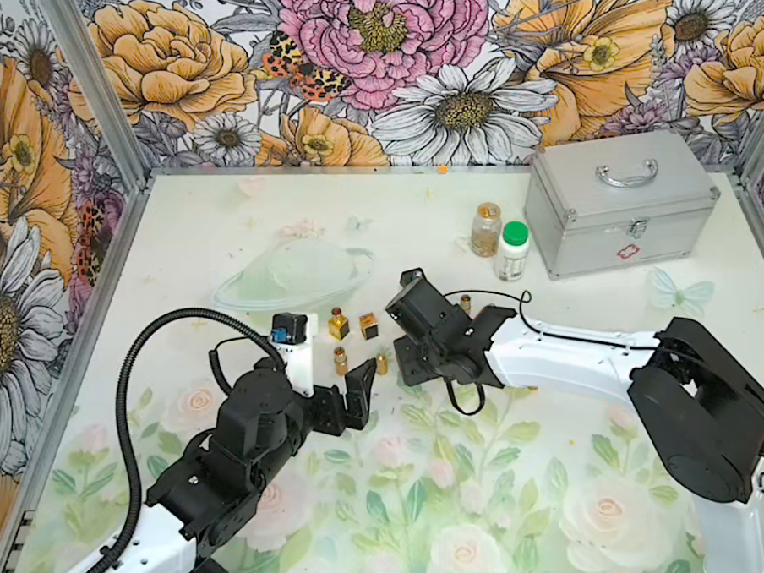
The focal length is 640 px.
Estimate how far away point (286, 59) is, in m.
1.09
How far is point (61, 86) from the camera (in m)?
1.02
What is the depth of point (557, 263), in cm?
104.7
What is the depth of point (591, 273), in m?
1.10
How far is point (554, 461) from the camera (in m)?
0.89
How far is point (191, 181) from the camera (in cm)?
125.1
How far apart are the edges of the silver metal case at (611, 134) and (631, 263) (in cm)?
21.7
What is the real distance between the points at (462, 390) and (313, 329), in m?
0.32
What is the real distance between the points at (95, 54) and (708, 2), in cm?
99.9
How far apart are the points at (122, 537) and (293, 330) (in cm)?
24.3
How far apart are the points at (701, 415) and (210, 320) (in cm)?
46.8
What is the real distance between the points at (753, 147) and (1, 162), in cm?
125.5
